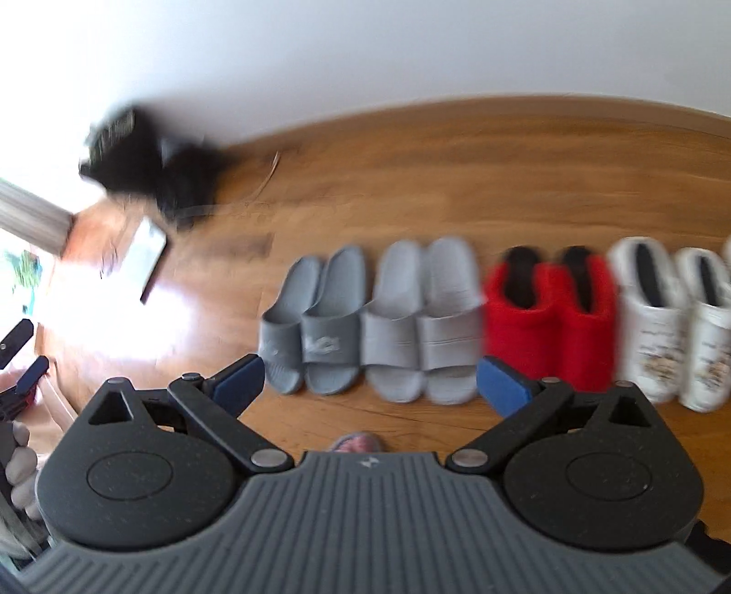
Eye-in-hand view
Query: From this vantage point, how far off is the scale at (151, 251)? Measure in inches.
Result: 36.7 in.
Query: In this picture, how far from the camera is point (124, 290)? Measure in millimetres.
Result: 947 mm.
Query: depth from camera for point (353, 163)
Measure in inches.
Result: 26.8 in.
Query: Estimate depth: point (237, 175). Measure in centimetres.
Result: 85.8 cm.
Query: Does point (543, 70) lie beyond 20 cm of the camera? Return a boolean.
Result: True
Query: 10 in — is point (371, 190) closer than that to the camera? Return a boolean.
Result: False
